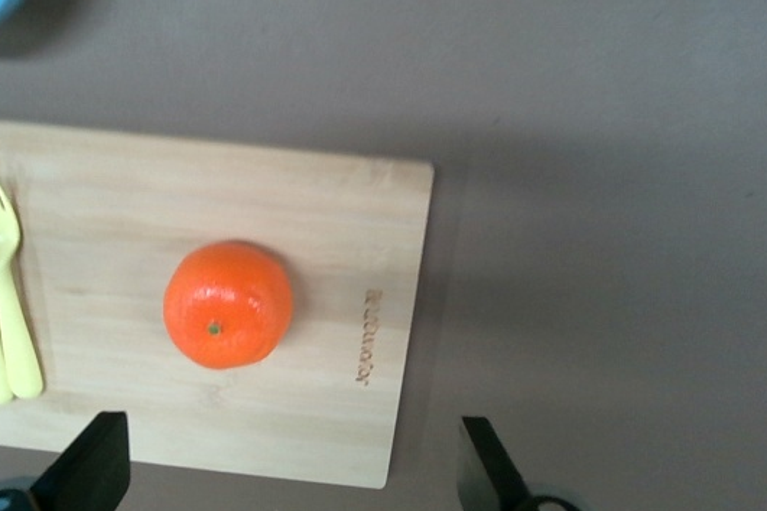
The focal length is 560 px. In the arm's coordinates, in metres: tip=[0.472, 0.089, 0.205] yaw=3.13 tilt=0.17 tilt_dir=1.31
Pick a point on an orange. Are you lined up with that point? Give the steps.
Orange: pixel (227, 295)
Going straight down, the gripper lands at: (326, 254)
Gap right in the picture ~ -0.053 m
Gap up in the picture ~ -0.008 m
Picture right, in the arm's axes = (cos(yaw), sin(yaw)) = (cos(3.13), sin(3.13)) = (-1.000, 0.012)
Picture up, in the arm's axes = (-sin(yaw), cos(yaw)) = (-0.012, -1.000)
Move = gap right * picture right + gap up * picture up = -0.053 * (-1.000, 0.012) + (-0.008) * (-0.012, -1.000) = (0.053, 0.007) m
Goal = tip + move = (0.472, 0.089) + (0.053, 0.007) = (0.525, 0.096) m
Length of the move = sqrt(0.053**2 + 0.007**2) = 0.053 m
Lined up (within 0.02 m)? 0.053 >= 0.02, so no
